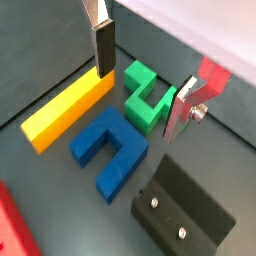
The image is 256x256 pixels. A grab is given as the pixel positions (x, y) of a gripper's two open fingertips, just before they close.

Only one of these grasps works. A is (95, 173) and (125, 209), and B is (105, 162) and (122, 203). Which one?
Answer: B

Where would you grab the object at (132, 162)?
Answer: [[108, 154], [137, 188]]

